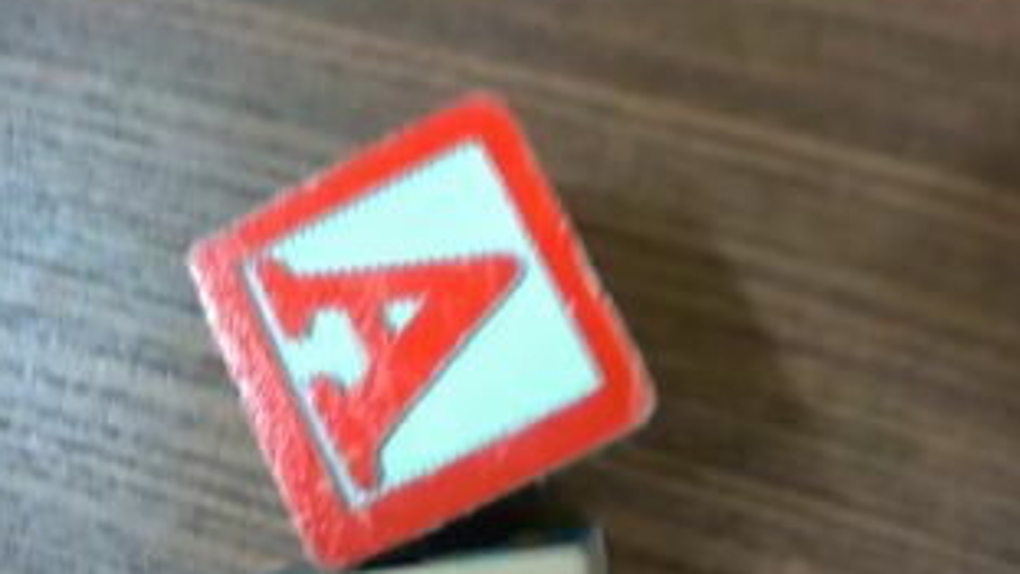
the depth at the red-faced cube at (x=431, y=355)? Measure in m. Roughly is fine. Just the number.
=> 0.08
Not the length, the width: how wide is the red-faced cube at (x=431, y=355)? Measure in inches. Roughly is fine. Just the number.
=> 1
